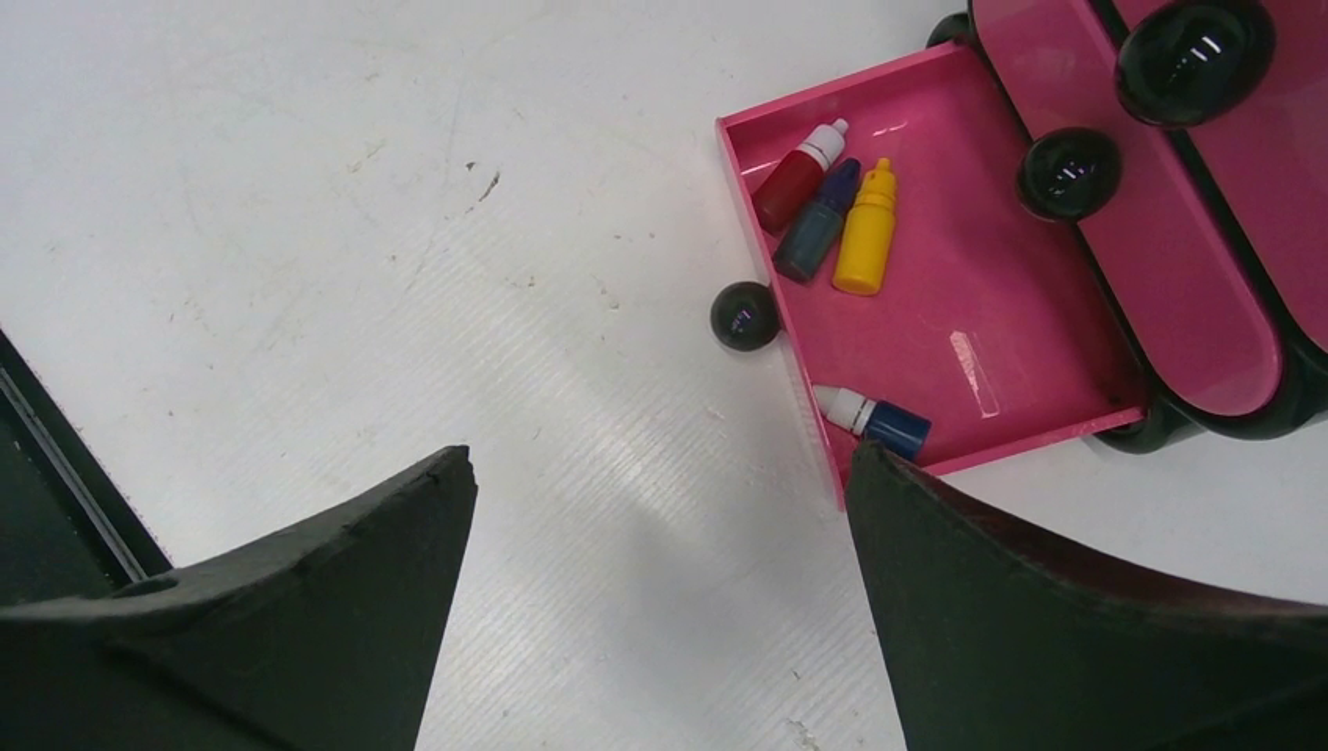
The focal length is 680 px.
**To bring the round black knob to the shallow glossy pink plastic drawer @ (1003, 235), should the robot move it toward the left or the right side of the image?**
Right

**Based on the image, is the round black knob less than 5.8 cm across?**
Yes

